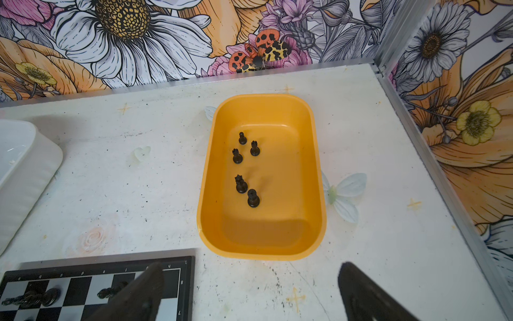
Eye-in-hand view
If this image were displayed normally, would the part of the black-and-silver checked chessboard at (79, 281) show up on the left or right half? -> Left.
If the black-and-silver checked chessboard at (79, 281) were nudged toward the picture's centre line, which way would it travel, right or left? -> Right.
